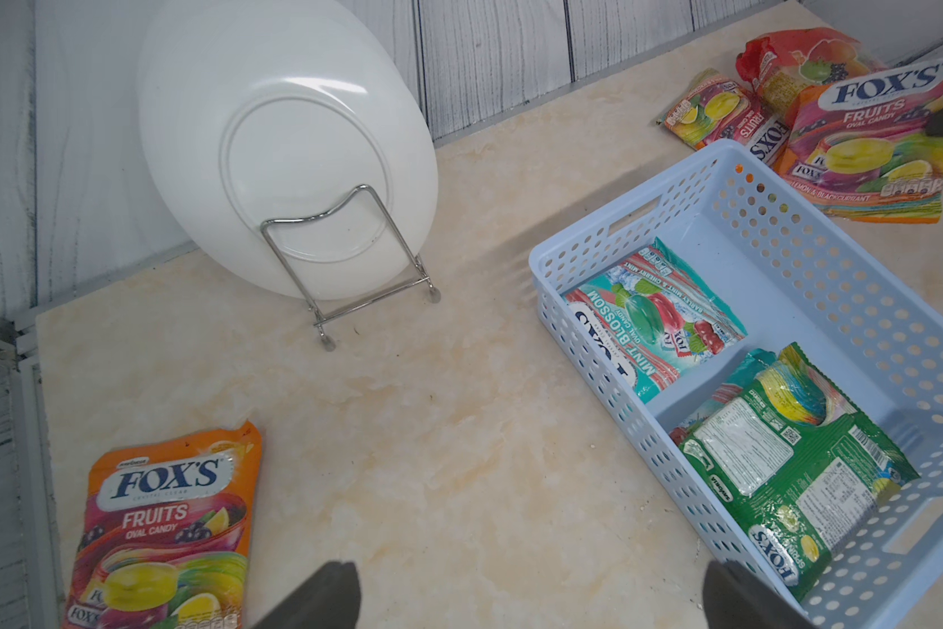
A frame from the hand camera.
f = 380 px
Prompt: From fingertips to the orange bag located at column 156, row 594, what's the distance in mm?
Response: Approximately 338 millimeters.

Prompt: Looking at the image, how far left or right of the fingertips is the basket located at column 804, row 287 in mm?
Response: 284 millimeters to the right.

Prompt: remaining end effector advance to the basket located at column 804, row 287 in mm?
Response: Approximately 303 millimeters.

